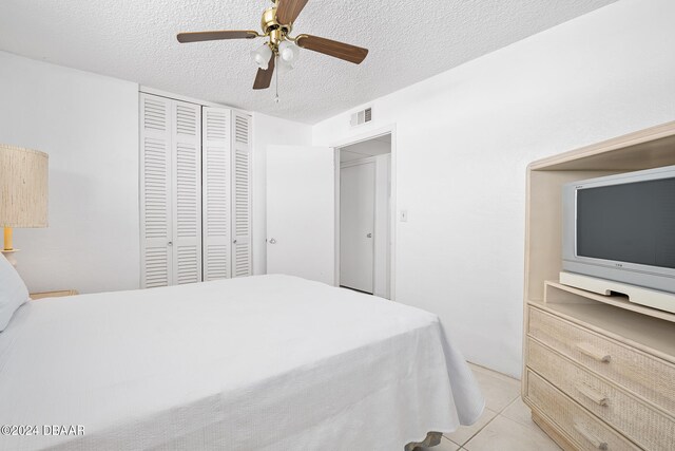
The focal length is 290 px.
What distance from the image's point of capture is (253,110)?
11.6ft

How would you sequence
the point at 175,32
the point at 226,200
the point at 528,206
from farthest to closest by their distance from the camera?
the point at 226,200 > the point at 175,32 > the point at 528,206

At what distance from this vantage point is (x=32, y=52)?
2.29m

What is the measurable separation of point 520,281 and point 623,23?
5.42 ft

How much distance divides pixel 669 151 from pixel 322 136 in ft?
10.7

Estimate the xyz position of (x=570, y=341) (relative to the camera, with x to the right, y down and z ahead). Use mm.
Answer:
(1090, 544, 1381)

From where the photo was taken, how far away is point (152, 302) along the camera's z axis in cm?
147

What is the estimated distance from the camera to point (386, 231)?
438cm

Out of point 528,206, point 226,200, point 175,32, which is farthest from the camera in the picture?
point 226,200

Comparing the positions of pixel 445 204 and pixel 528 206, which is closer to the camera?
pixel 528 206

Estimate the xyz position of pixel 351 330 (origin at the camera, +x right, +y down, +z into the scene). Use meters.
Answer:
(0.06, 0.40, 1.14)

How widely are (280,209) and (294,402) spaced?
2.85 m

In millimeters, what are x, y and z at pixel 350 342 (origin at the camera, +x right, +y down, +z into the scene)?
(47, 414, 1043)

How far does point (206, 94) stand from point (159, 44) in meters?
0.87

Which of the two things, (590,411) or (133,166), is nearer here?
(590,411)

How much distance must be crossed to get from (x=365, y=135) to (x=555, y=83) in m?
1.78

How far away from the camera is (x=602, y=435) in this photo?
3.88 ft

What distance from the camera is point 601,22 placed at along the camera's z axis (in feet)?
5.82

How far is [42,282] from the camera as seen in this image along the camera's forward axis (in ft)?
7.91

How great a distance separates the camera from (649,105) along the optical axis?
1603 millimetres

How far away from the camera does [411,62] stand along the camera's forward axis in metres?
2.41

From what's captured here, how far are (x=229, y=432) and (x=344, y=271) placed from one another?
423 cm
